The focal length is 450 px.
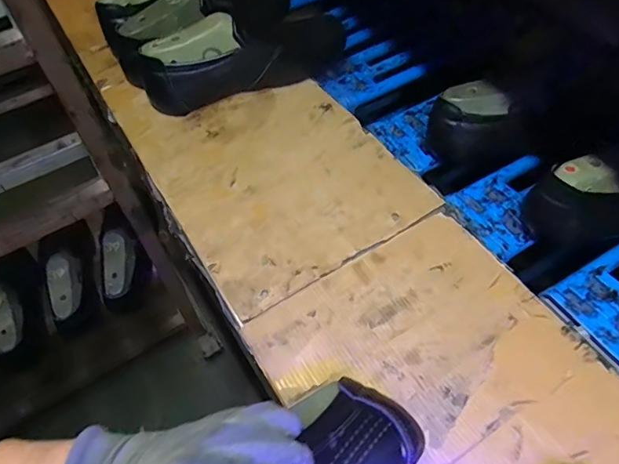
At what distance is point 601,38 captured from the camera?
2.223 feet

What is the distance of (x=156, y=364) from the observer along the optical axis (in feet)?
3.251

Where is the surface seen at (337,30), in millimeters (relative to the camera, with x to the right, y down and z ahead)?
(37, -267, 604)

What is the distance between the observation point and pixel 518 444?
0.341 metres

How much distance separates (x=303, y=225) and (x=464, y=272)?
0.161m

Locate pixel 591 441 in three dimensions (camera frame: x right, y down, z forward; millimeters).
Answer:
(209, 155, 342)

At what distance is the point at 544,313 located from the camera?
1.314 feet

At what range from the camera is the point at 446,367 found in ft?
1.233

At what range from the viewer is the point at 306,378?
0.368 meters

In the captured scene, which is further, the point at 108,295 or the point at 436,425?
the point at 108,295

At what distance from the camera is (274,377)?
369 millimetres

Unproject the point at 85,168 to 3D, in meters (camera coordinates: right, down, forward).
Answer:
(-0.337, -0.096, 0.672)

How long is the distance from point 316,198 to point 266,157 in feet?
0.273

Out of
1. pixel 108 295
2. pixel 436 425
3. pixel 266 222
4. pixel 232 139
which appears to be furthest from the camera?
pixel 108 295

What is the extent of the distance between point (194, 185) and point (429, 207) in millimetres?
250

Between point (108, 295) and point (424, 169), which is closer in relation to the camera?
point (424, 169)

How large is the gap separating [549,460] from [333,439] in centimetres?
17.5

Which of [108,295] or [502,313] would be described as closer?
[502,313]

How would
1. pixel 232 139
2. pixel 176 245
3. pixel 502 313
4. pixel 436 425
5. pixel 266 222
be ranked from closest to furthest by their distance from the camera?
pixel 436 425
pixel 502 313
pixel 266 222
pixel 232 139
pixel 176 245

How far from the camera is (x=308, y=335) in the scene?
0.390m

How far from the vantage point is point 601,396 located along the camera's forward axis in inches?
14.17

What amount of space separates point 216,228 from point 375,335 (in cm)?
18.9

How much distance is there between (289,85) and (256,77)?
4.7cm
